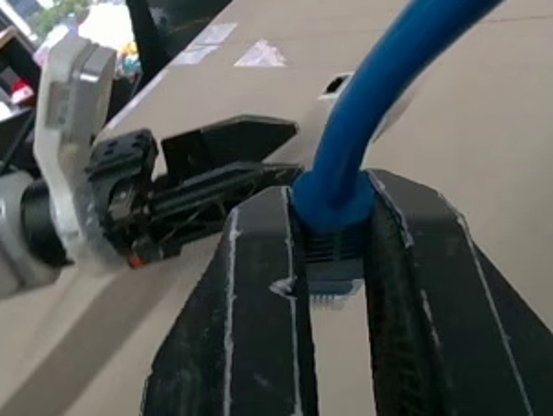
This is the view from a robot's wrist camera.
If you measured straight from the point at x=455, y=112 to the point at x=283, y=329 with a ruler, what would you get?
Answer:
286 mm
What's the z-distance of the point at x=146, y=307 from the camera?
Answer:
387 mm
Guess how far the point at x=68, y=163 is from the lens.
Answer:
328 mm
